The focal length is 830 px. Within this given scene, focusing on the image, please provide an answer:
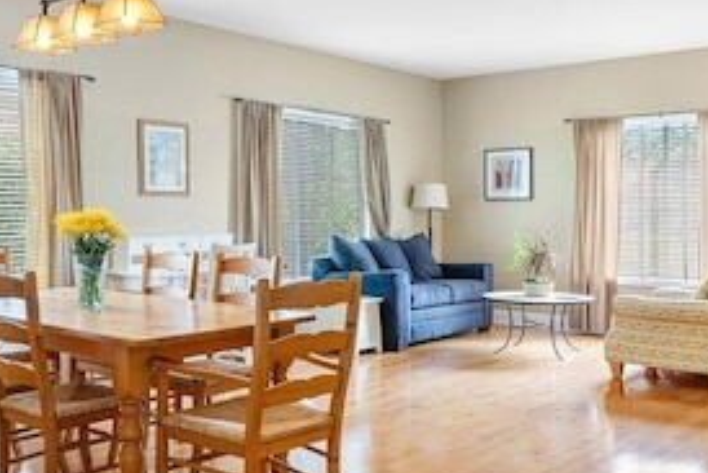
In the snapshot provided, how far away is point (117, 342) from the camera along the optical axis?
8.85 ft

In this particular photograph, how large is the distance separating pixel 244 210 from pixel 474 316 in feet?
8.41

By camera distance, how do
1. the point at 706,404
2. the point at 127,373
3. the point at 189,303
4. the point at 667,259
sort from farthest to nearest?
the point at 667,259, the point at 706,404, the point at 189,303, the point at 127,373

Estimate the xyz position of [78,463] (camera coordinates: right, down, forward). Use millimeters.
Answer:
(-1275, 1050, 3755)

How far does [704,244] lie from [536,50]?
228 cm

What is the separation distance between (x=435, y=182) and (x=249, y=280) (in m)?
5.06

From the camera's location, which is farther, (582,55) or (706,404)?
(582,55)

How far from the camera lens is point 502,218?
8.85 m

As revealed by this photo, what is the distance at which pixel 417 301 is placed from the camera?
23.5 ft

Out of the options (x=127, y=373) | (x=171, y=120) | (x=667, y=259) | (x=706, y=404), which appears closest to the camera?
(x=127, y=373)

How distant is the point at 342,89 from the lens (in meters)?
7.85

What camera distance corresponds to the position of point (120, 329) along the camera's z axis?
288 cm

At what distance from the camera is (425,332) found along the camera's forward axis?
7.25 meters

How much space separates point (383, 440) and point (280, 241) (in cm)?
315

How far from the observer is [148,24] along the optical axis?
322 cm

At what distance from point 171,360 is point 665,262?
239 inches

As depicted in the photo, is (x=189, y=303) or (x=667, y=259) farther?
(x=667, y=259)

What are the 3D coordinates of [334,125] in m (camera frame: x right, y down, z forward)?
(-0.20, -1.06, 7.89)

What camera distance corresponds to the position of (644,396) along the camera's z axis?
5.34 metres

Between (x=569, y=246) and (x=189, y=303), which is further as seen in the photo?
(x=569, y=246)

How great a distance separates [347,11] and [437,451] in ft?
11.2

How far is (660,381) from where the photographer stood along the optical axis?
19.2 ft

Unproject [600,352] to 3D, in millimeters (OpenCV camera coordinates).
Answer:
(2060, 978, 7096)
